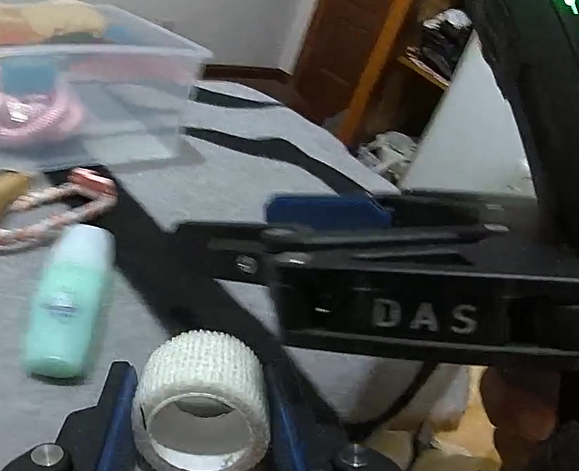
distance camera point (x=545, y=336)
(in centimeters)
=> It's roughly 7.5cm from the lens.
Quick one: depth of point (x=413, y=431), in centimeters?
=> Looks like 23.4cm.
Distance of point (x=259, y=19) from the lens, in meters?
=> It's about 2.228m away.
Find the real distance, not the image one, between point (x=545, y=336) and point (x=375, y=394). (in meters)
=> Somewhere around 0.127m.
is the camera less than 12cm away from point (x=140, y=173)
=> no
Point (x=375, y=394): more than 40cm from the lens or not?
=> no
